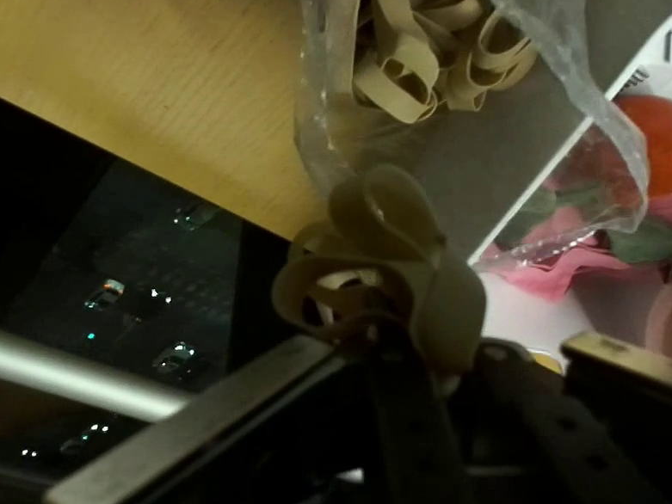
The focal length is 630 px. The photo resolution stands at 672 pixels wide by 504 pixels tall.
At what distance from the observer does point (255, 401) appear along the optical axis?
0.110 meters

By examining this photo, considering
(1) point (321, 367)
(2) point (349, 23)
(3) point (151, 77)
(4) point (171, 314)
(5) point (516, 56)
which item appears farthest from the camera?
(4) point (171, 314)

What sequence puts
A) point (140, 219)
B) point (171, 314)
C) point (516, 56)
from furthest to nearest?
point (171, 314)
point (140, 219)
point (516, 56)

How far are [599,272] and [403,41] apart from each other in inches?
17.40

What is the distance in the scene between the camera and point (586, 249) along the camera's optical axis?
0.575 m

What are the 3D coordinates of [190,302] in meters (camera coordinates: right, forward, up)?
(-0.459, 1.963, -0.159)

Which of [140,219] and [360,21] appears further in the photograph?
[140,219]

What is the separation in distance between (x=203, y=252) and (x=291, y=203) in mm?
1261

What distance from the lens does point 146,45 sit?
0.451 meters

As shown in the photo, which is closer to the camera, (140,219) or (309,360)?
(309,360)

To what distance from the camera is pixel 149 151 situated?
530 millimetres

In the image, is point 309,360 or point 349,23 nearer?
point 309,360

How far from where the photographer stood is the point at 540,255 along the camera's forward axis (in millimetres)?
544

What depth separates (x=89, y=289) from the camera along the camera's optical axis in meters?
1.894

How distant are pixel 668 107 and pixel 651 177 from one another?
0.050 m

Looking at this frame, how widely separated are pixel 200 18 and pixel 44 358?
0.287m

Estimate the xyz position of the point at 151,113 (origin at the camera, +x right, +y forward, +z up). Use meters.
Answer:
(-0.148, 0.499, 0.111)

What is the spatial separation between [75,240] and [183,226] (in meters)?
0.311

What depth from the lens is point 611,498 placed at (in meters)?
0.083

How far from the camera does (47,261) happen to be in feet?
5.752

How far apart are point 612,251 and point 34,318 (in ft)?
6.159

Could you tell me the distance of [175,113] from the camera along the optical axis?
1.640 ft

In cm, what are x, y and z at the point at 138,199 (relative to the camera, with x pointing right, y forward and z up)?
(-52.0, 163.5, 13.7)
